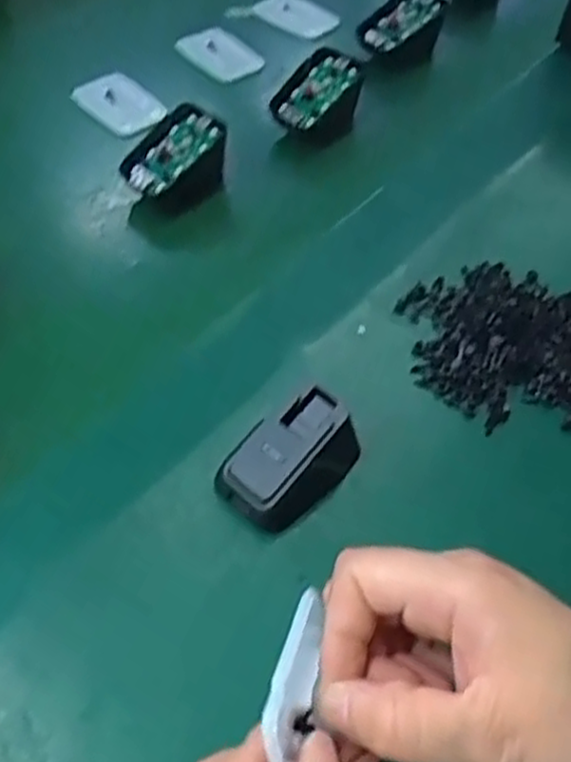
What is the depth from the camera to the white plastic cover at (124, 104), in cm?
56.0
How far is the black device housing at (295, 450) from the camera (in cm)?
35.4
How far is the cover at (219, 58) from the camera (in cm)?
61.1
